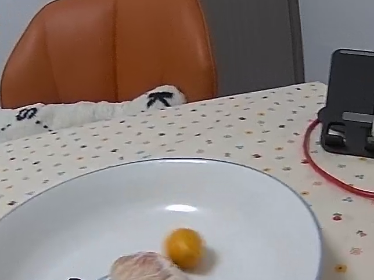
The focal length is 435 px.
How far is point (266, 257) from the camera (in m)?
0.24
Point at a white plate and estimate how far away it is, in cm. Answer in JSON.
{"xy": [249, 187], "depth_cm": 28.0}
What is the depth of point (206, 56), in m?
0.69
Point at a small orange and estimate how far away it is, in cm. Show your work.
Location: (183, 247)
Edge pixels: (170, 232), (201, 264)
Size in the image = sqrt((201 - 170)^2 + (264 - 232)^2) = 45 px
Physical size: about 2.8 cm
Depth = focal length * physical size / size in the image = 435 * 2.8 / 45 = 27.1 cm
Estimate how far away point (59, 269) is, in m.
0.28
